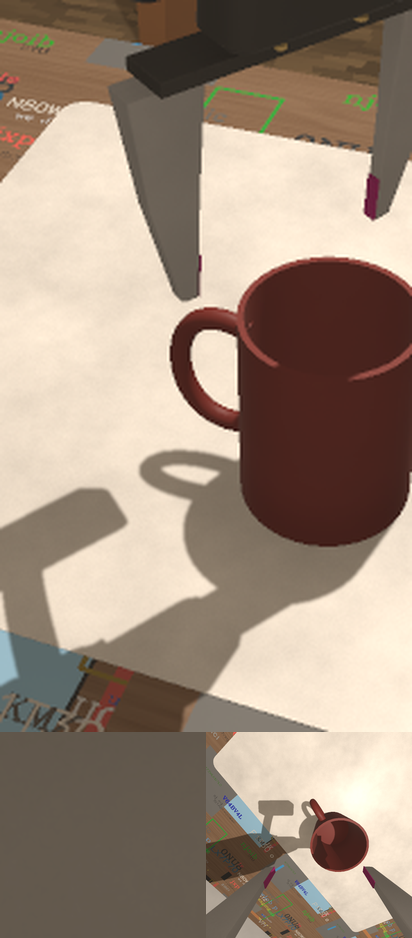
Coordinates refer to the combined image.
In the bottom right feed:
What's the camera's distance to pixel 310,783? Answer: Roughly 217 mm.
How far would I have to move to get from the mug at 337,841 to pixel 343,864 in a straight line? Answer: Roughly 87 mm.
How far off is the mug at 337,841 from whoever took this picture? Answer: Roughly 241 mm.
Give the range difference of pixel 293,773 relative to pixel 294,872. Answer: Roughly -70 mm.
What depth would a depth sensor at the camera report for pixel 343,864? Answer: Roughly 161 mm.
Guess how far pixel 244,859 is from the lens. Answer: Roughly 292 mm.
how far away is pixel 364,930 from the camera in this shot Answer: Roughly 320 mm.
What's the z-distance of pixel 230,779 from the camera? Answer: Roughly 235 mm.
